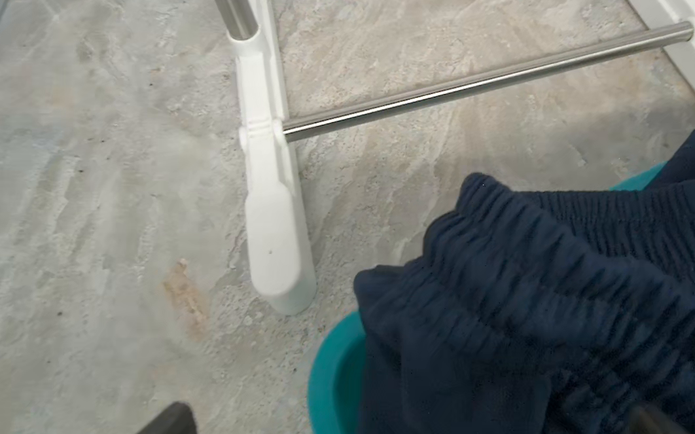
Check which of the spot at 255,245 and the spot at 71,130 is farther from the camera. The spot at 71,130
Is the spot at 682,25 less than 60 cm from the camera? (yes/no) Yes
Can you tell if the spot at 228,8 is closer to the camera than the spot at 307,96? (yes/no) Yes
Quick one: the spot at 634,154 nearer the lens than the spot at 468,279? (yes/no) No
